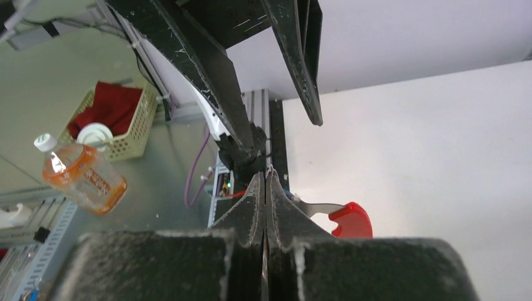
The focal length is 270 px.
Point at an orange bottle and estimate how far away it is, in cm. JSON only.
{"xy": [80, 172], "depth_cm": 51.2}
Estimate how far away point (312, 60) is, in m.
0.165
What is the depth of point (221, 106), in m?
0.154
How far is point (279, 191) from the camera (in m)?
0.116
